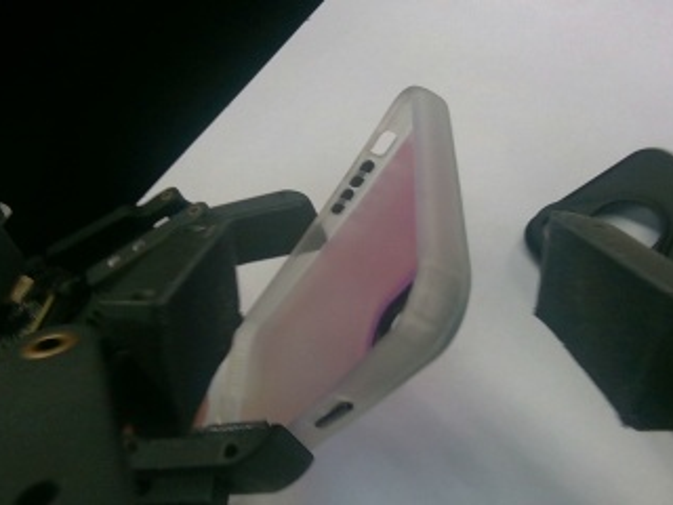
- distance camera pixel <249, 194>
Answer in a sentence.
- The camera depth at pixel <249, 194> is 0.379m.
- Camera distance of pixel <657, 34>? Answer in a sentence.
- In camera coordinates, pixel <657, 34> has a depth of 0.251m.
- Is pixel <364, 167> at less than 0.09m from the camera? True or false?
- False
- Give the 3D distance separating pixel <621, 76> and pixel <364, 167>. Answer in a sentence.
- The distance separating pixel <621, 76> and pixel <364, 167> is roughly 0.204m.
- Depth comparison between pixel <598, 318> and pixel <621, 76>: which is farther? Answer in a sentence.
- For pixel <598, 318> versus pixel <621, 76>, the deeper object is pixel <621, 76>.
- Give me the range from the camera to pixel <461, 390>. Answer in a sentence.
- The range from the camera to pixel <461, 390> is 0.211m.
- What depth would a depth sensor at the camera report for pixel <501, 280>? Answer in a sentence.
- The camera's distance to pixel <501, 280> comes out to 0.227m.
